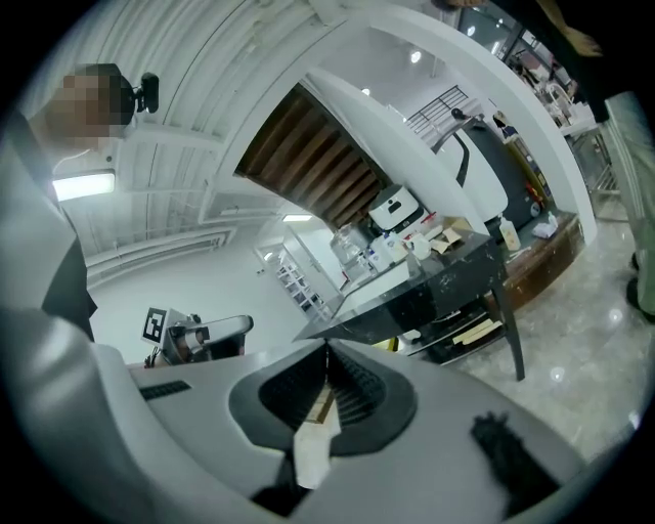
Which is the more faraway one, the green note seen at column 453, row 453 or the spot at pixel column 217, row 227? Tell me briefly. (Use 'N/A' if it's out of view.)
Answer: N/A
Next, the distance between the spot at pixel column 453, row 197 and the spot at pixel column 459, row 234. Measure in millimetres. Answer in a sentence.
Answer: The distance separating the spot at pixel column 453, row 197 and the spot at pixel column 459, row 234 is roughly 621 millimetres.
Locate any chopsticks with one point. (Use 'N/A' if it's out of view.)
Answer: N/A
